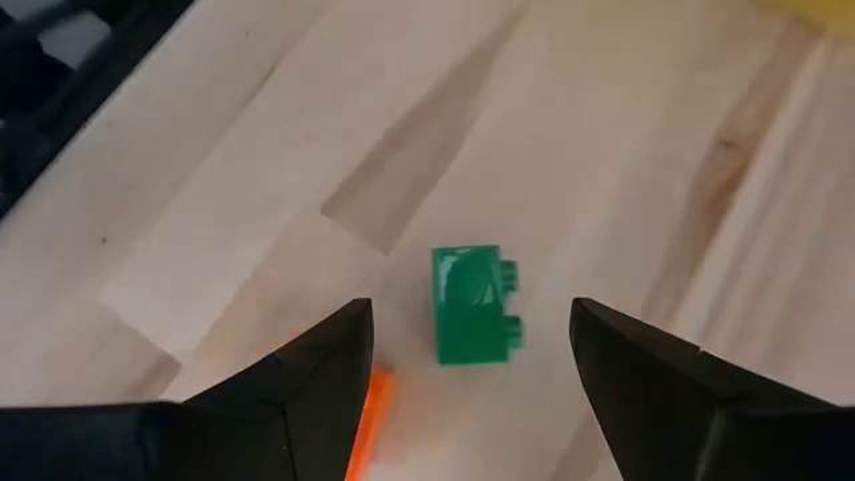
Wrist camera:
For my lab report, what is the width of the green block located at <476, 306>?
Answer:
Approx. 21 mm.
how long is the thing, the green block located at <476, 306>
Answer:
Approx. 33 mm.
